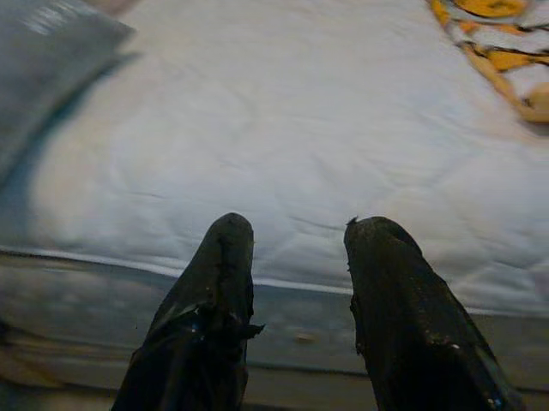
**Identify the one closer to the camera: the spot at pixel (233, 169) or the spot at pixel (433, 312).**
spot at pixel (433, 312)

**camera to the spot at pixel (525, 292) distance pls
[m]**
0.347

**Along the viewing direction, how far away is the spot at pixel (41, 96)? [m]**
0.425

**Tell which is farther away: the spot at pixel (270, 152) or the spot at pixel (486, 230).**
spot at pixel (270, 152)

